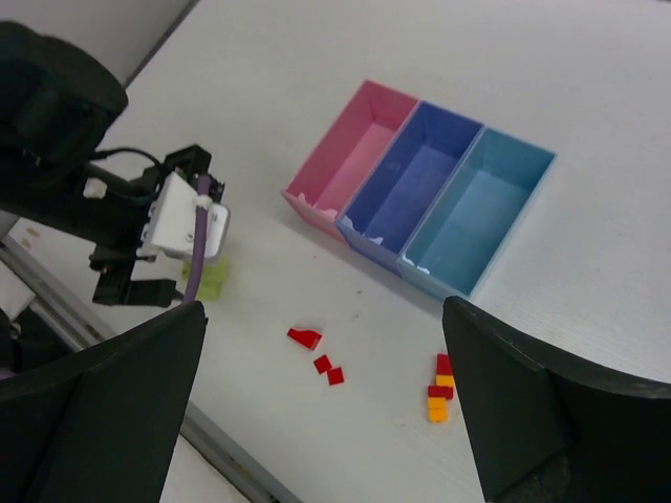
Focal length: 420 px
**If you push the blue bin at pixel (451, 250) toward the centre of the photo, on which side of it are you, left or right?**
right

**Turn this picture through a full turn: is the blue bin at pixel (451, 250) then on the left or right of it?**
right

